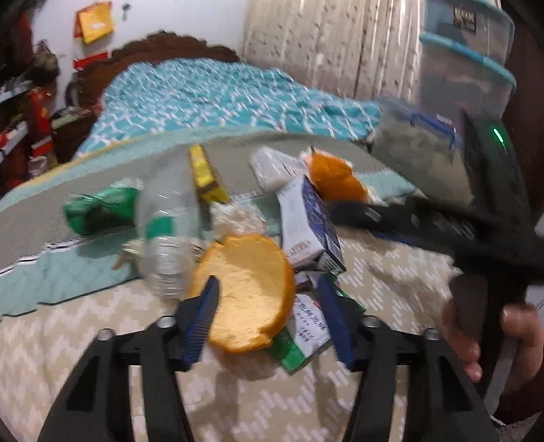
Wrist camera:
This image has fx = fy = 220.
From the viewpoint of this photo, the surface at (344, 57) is 1.14 meters away.
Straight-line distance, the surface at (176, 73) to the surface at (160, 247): 1.87 meters.
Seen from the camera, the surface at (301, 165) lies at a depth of 0.28 meters.
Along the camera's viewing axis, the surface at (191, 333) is 0.07 meters out.
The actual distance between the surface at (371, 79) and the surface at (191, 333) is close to 1.56 meters.
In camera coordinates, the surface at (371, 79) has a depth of 1.10 meters.
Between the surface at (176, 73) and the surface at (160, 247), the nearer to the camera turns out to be the surface at (160, 247).
